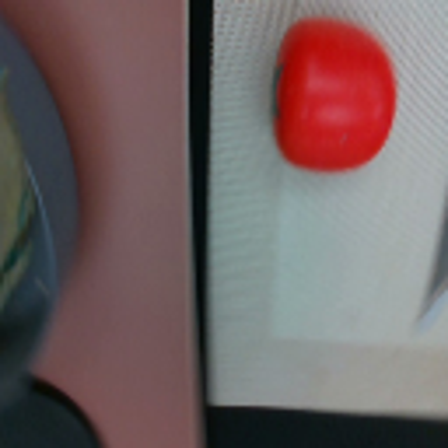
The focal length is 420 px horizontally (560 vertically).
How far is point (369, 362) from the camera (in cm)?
27.6
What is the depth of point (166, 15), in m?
0.200
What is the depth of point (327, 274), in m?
0.256
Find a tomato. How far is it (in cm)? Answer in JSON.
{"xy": [334, 92], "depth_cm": 18.9}
